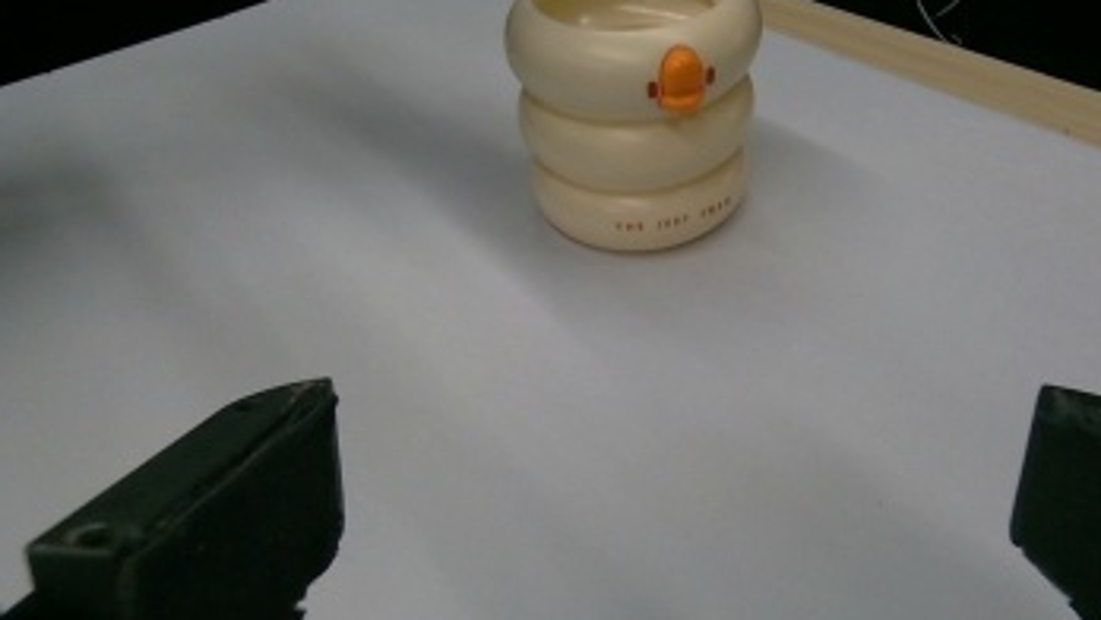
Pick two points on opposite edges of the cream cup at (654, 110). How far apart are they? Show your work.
Real span ≈ 9.6 cm
Opposite edges: (517, 110), (751, 110)
Span in the image = 751 − 517 = 234 px
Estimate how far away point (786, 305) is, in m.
0.283
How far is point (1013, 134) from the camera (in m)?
0.351
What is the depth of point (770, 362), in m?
0.263
